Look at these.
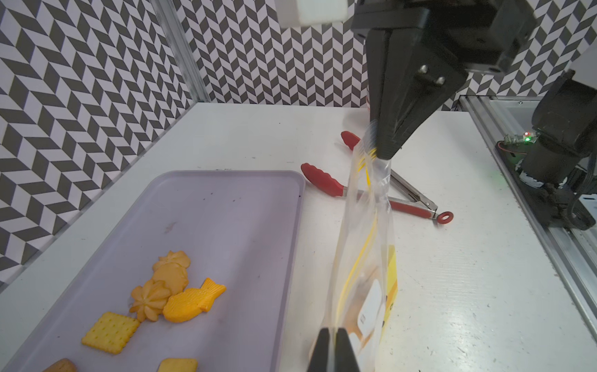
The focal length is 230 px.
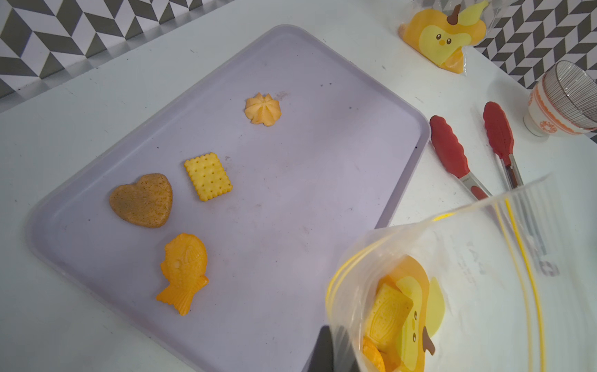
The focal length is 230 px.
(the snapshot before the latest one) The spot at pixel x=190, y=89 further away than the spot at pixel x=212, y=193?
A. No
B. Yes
B
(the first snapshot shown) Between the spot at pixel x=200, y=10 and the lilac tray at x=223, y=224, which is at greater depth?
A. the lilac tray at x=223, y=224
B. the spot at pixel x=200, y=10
B
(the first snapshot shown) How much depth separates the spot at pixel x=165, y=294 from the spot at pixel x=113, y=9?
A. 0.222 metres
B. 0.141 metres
A
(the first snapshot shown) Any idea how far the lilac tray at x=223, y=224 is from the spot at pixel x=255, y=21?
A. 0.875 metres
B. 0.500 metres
B
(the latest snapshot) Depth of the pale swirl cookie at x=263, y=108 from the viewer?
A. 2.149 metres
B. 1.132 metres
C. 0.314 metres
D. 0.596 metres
C
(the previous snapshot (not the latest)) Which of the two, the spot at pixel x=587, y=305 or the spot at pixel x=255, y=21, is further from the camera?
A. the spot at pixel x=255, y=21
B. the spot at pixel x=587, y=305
A
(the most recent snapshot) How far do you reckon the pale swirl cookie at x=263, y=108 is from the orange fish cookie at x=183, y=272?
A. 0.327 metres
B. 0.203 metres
B
